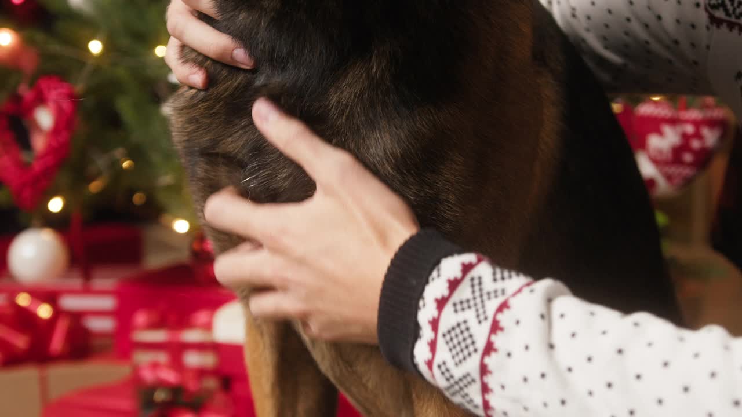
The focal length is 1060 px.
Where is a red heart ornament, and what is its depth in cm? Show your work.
Location: (673, 141)
Opposite edges: (636, 158), (726, 117)
Size in pixels = sqrt((726 - 636)^2 + (158 - 117)^2) = 99 px
Real size ≈ 12.9 cm
Depth = focal length * real size / size in pixels = 1060 * 12.9 / 99 = 138.1 cm
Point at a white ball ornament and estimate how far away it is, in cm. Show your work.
Location: (37, 256)
Opposite edges: (7, 263), (66, 248)
Size in pixels = sqrt((66 - 7)^2 + (263 - 248)^2) = 61 px
Real size ≈ 7.3 cm
Depth = focal length * real size / size in pixels = 1060 * 7.3 / 61 = 126.9 cm
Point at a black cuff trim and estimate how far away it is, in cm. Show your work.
Location: (408, 295)
Opposite edges: (389, 361), (427, 229)
Size in pixels = sqrt((427 - 389)^2 + (361 - 229)^2) = 137 px
Real size ≈ 9.0 cm
Depth = focal length * real size / size in pixels = 1060 * 9.0 / 137 = 69.6 cm
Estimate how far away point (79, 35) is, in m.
1.221
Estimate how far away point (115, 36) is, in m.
1.206
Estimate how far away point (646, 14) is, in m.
0.840
